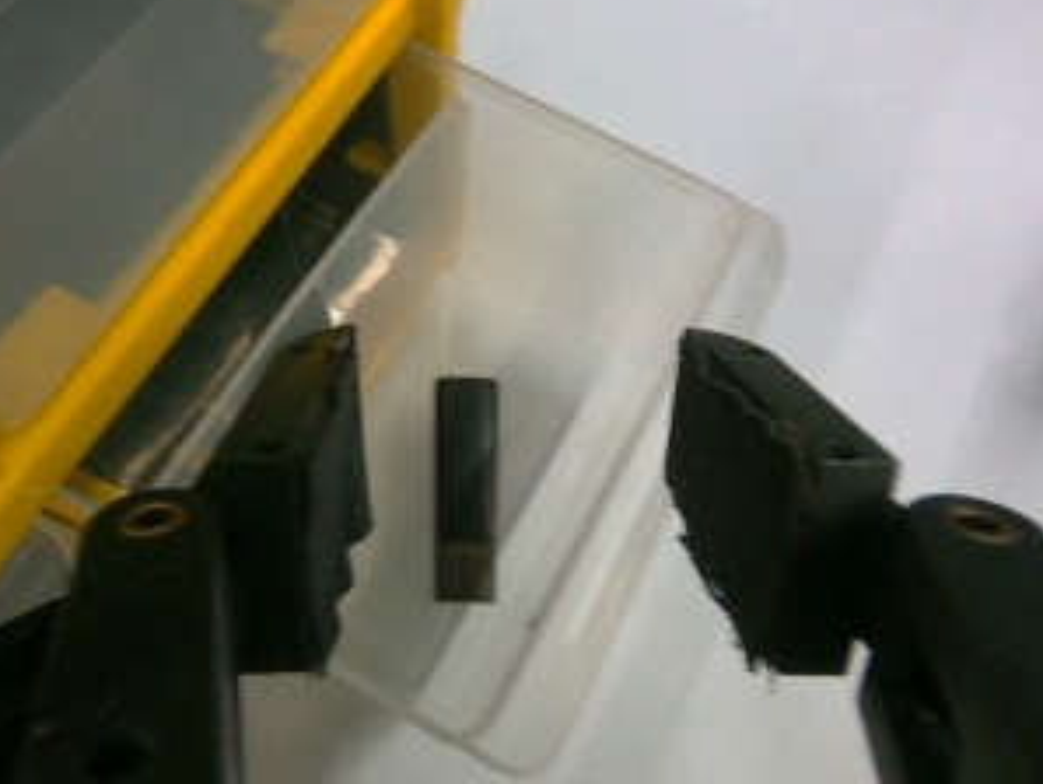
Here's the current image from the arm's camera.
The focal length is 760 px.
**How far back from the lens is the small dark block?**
about 19.9 cm

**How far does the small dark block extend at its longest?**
about 5.8 cm

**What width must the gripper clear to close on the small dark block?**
about 1.6 cm

